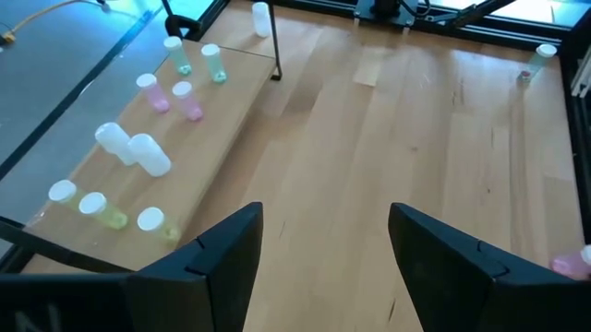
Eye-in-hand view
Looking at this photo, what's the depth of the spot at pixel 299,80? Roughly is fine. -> 0.57 meters.
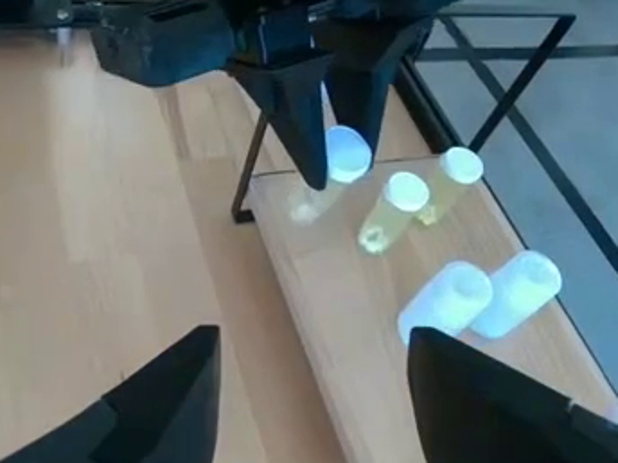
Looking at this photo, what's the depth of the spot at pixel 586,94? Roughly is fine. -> 2.37 meters.
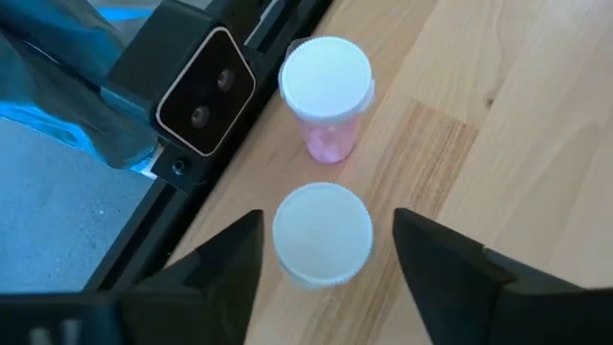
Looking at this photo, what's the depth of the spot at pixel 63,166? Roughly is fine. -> 1.12 meters.
